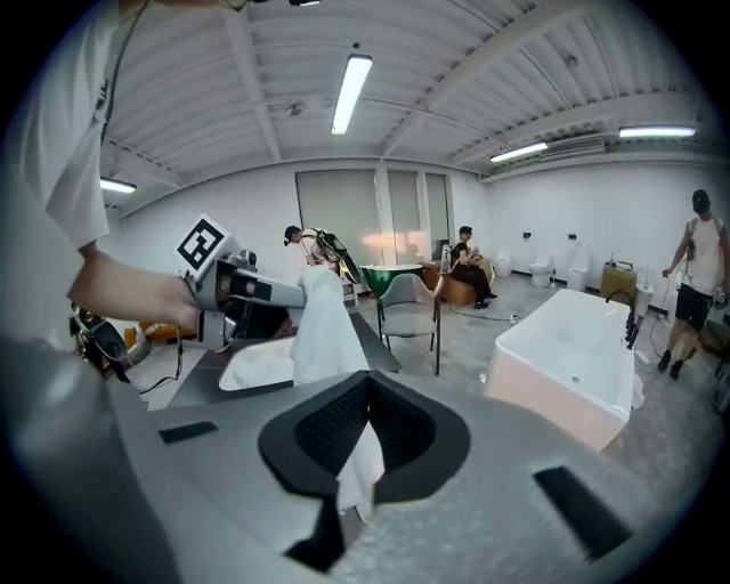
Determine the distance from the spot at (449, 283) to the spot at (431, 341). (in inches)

About 51.5in, straight-line.

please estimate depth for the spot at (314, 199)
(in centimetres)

The camera is 305.0cm from the spot at (314, 199).

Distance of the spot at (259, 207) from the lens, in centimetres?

The spot at (259, 207) sits about 270.8cm away.

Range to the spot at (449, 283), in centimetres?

I'd say 255.5cm.

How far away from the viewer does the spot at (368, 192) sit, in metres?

It's roughly 3.307m from the lens.

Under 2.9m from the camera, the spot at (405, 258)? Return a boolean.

false

